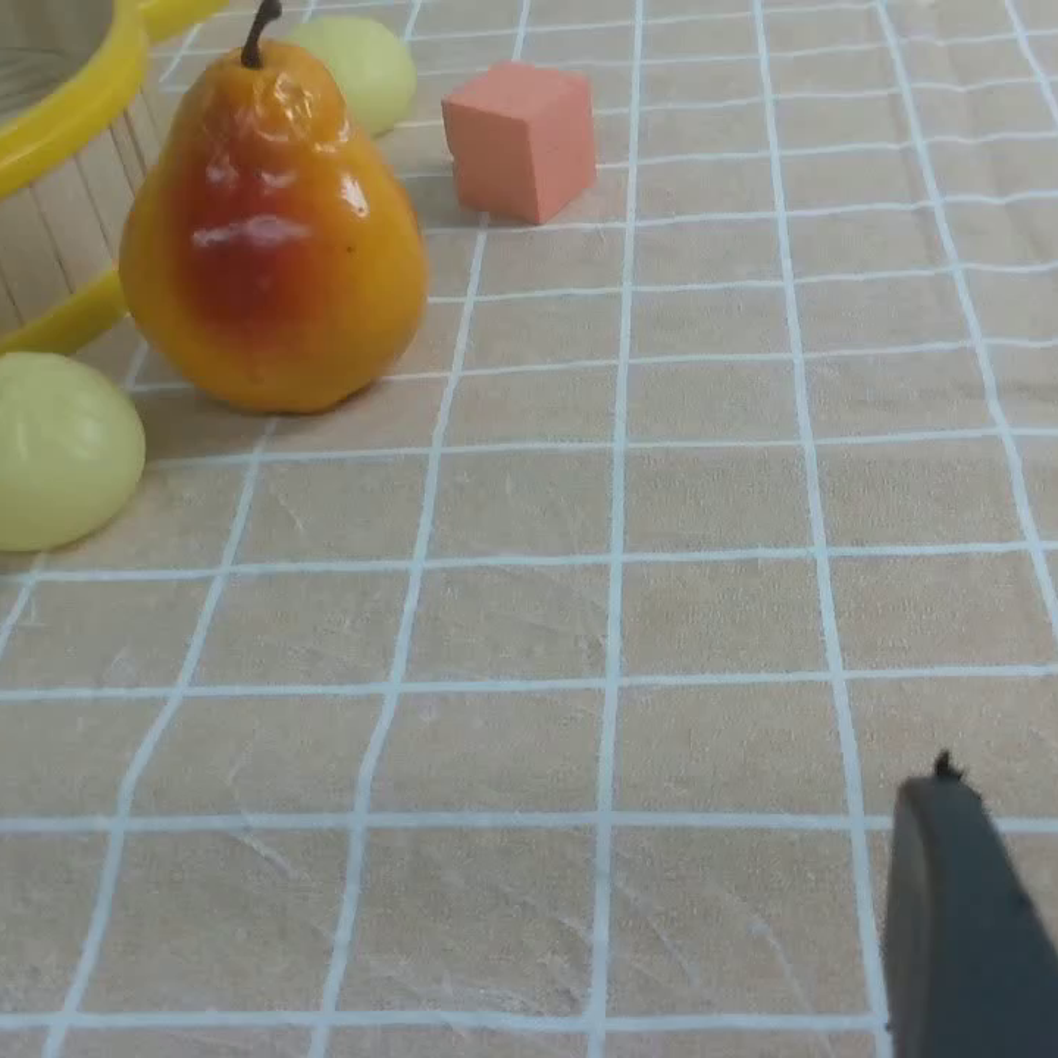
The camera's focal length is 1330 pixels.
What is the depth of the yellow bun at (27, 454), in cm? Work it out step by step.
Physical size ≈ 4.9 cm
Edge pixels: (27, 353), (27, 551)
Size in the image = 551 - 353 = 198 px
Distance = focal length * physical size / size in the image = 1330 * 4.9 / 198 = 32.9 cm
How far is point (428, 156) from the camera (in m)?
0.474
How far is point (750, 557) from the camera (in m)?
0.309
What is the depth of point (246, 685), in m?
0.294
